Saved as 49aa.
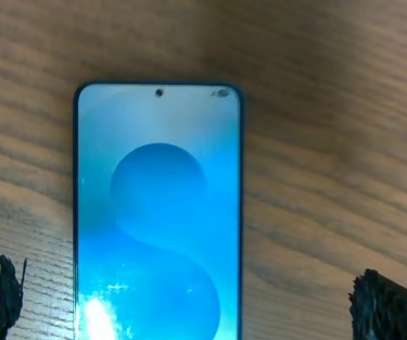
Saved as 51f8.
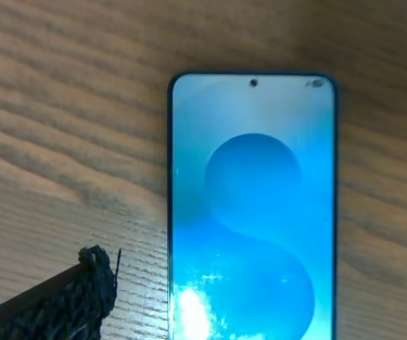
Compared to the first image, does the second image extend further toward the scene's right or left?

left

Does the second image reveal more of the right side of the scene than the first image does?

no

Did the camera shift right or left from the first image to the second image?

left

